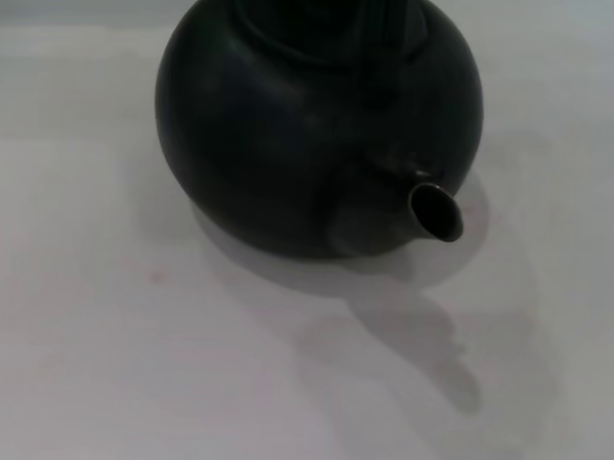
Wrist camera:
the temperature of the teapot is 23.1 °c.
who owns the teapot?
i can't tell who owns it from the photo.
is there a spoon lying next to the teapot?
no, there's no spoon next to it.
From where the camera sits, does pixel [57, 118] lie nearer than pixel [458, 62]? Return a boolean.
false
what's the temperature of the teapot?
the teapot is at 23.1 °c.
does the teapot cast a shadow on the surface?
yes, there's a soft shadow on the surface below it.
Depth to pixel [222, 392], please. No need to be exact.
23 cm
